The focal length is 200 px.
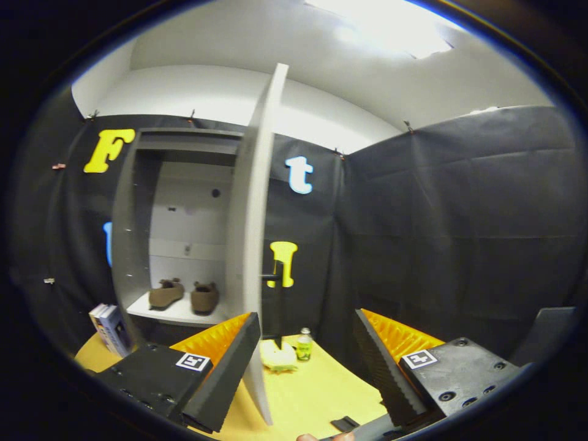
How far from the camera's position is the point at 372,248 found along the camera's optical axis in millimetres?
890

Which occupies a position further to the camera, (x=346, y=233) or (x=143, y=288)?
(x=346, y=233)

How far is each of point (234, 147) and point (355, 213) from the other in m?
0.703

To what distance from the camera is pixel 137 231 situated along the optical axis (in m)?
0.537

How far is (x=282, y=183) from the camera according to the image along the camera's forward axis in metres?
1.013

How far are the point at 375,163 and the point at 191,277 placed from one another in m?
1.051

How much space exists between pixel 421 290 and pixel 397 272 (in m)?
0.145

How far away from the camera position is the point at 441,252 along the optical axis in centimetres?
60.2

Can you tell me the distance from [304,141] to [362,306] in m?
1.069

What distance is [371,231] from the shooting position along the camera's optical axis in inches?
35.79

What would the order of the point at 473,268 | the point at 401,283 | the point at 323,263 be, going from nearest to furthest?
the point at 473,268 → the point at 401,283 → the point at 323,263

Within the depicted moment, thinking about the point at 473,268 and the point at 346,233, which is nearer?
the point at 473,268

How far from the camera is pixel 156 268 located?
0.638 meters

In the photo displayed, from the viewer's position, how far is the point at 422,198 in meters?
0.706

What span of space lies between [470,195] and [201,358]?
852 mm

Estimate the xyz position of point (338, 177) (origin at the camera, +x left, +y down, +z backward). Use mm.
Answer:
(-256, -288, -1132)

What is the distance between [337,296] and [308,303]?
0.166m

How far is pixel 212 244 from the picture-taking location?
73.5 cm

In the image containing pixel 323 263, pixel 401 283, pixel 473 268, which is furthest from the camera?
pixel 323 263

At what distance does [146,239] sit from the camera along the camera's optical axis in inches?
24.43

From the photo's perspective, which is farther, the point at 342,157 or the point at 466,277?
the point at 342,157

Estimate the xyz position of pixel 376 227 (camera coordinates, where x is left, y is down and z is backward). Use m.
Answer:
(-0.389, 0.036, -0.887)

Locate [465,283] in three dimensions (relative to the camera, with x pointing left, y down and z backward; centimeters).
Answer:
(-60.9, 25.5, -48.7)
